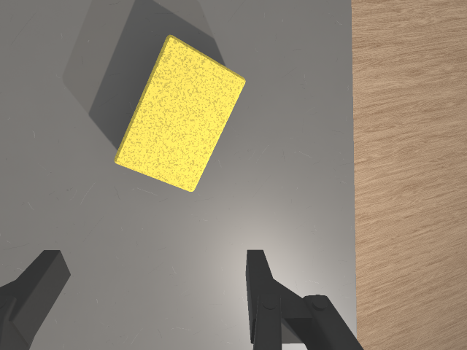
### Give the lateral move that would center the gripper on point (x=152, y=121). Give it in cm.
2.5 left

### Can you tell me the distance from the gripper's fingers to the sponge at (x=179, y=116)? Give it in cm. Number only.
11.9

### Side offset from my fingertips to point (x=20, y=126)? Give it in cm.
12.4 left

### how far away is point (x=152, y=121) from the camera in this shot
Give it in cm. Number only.
19.3

